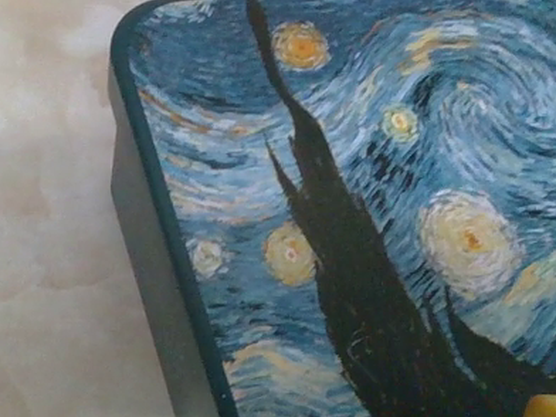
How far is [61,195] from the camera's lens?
0.559 ft

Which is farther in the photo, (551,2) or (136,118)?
(551,2)

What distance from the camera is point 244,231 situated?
0.102 m

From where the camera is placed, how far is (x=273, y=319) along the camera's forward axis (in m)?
0.098

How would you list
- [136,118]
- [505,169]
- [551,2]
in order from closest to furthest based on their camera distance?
[136,118] → [505,169] → [551,2]

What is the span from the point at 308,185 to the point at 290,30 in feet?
0.120

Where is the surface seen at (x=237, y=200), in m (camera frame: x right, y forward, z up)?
(-0.008, 0.104, 0.001)

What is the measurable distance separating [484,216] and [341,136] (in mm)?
35

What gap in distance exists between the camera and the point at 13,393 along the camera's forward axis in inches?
5.80

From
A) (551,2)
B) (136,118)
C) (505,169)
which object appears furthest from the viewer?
(551,2)

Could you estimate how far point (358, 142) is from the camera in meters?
0.118

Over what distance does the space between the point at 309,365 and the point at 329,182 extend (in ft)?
0.118

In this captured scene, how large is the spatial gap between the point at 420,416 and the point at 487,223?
44 millimetres

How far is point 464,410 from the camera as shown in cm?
10.3

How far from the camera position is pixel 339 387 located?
0.319ft

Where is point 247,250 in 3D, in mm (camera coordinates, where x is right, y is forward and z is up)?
(-6, 101, -8)

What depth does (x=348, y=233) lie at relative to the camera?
0.358ft

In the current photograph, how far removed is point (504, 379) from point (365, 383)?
29 mm

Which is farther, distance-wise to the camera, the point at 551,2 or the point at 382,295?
the point at 551,2

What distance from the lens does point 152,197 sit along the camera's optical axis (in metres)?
0.100

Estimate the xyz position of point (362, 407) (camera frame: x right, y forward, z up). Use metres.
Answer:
(0.015, 0.097, -0.034)

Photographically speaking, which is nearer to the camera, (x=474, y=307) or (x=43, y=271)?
(x=474, y=307)

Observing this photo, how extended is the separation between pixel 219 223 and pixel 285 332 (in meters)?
0.023
